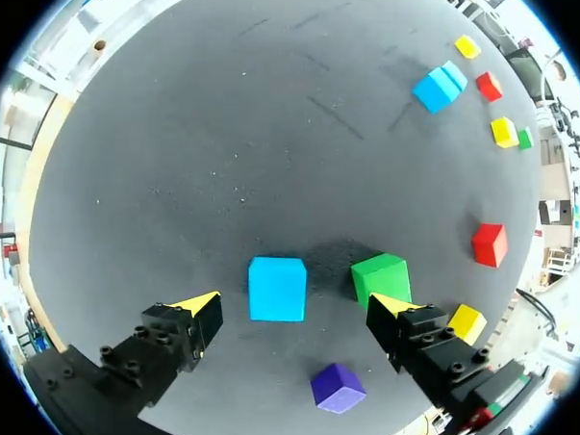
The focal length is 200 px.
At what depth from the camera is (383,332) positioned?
0.265 feet

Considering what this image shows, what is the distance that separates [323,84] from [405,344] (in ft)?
0.568

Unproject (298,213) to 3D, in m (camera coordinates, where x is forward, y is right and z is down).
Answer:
(0.131, 0.006, -0.003)

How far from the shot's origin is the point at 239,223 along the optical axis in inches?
5.09

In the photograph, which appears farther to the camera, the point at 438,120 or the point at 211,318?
the point at 438,120

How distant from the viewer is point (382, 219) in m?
0.134

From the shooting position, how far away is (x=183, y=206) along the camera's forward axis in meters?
0.127

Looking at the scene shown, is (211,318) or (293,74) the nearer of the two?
(211,318)

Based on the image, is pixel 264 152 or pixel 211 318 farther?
pixel 264 152

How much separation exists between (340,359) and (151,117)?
253 mm

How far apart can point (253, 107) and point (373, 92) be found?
99mm

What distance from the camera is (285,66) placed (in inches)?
5.20

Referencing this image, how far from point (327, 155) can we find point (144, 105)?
0.167 m

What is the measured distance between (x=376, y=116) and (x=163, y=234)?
0.183 metres

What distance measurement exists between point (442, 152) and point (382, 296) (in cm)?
14.1

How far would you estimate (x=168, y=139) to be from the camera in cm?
12.7

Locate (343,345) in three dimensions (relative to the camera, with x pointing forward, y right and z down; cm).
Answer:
(13.1, 4.1, 9.9)

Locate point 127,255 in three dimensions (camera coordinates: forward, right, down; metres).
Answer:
(0.124, -0.133, 0.030)

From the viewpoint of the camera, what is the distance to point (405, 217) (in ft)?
0.441

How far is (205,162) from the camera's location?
0.129 meters

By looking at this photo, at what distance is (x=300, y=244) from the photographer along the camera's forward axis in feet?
0.429
